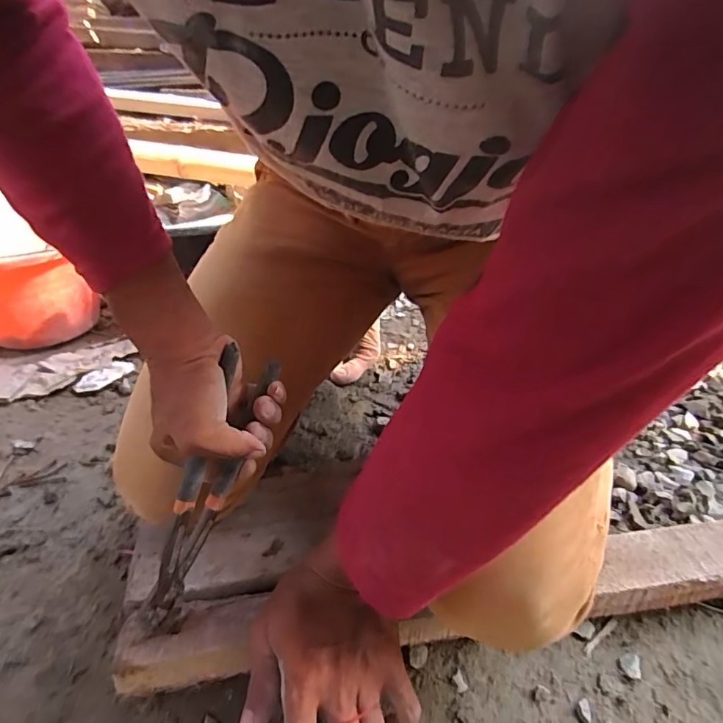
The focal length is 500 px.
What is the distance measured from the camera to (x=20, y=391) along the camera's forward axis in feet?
2.27

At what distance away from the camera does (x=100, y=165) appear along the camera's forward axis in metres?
0.31

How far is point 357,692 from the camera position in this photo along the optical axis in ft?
1.12

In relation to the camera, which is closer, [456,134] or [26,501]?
[456,134]

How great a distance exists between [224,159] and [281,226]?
80.3cm

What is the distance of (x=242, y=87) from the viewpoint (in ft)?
0.71

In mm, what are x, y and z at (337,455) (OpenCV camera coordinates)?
(-30, 117, 621)

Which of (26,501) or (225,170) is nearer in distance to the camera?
(26,501)

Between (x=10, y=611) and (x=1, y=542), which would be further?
(x=1, y=542)

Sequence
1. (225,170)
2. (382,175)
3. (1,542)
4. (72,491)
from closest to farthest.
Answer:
(382,175) < (1,542) < (72,491) < (225,170)

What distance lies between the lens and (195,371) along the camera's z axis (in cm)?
34.7

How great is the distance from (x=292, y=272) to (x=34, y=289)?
1.512ft

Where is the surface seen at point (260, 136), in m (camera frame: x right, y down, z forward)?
(-0.052, -0.116, 0.256)

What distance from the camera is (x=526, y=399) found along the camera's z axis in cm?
20.0

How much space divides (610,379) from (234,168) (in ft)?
3.85

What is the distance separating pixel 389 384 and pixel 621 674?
1.433 ft

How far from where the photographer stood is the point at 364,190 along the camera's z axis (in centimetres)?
26.7

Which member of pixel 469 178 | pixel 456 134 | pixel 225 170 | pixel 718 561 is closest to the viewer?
pixel 456 134

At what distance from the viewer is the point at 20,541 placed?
1.664 feet

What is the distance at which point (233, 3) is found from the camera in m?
0.18

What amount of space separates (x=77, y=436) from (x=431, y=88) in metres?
0.64

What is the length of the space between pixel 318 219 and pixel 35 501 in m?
0.44

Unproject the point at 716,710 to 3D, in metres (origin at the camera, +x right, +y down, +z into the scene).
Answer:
(0.286, 0.281, 0.399)
